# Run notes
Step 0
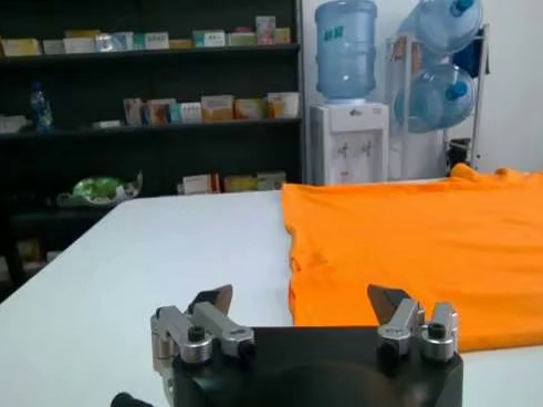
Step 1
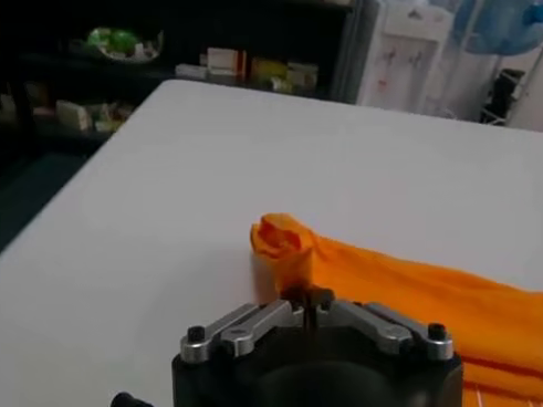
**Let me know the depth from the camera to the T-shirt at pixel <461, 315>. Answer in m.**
about 0.27 m

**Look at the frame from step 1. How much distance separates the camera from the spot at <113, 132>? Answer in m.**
about 1.86 m

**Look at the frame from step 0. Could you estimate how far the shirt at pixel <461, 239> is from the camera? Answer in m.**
about 0.42 m

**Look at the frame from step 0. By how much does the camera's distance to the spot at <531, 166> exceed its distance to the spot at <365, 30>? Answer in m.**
about 0.55 m

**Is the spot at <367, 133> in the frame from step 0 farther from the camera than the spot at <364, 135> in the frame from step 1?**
yes

